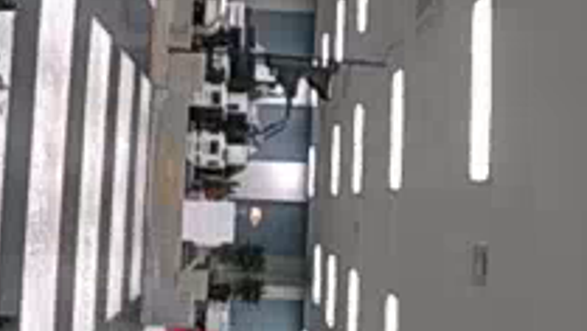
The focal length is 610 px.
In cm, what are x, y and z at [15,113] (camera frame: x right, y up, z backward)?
(-133.1, 24.9, -279.1)

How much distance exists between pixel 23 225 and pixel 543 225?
107.52 inches

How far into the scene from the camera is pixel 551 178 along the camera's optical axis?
334.3cm

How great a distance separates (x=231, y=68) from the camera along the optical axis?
9907 mm

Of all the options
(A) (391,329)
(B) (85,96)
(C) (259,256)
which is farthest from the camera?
(C) (259,256)

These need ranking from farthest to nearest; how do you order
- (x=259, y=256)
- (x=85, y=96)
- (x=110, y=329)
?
(x=259, y=256) > (x=110, y=329) > (x=85, y=96)

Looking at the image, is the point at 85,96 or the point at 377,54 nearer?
the point at 85,96

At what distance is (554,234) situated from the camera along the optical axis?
3271 mm

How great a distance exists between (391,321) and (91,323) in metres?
3.342

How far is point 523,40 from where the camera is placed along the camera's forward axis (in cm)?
375.8

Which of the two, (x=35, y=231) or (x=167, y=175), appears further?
(x=167, y=175)

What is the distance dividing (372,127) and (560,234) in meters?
4.861

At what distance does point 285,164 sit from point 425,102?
942.8 cm

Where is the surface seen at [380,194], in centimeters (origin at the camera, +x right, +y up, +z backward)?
(102.2, -35.5, -747.9)

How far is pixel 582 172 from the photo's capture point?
3.041 metres

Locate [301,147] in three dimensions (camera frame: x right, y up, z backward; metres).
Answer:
(0.165, 0.449, -15.079)

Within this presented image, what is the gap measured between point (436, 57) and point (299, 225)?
9.906 meters

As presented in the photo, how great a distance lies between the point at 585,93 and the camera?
120.37 inches

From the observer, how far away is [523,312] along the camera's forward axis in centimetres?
358.3

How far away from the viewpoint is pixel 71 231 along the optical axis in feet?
12.359

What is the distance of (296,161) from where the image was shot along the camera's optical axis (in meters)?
15.053

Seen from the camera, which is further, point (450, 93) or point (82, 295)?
point (450, 93)

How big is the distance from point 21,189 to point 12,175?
0.442ft
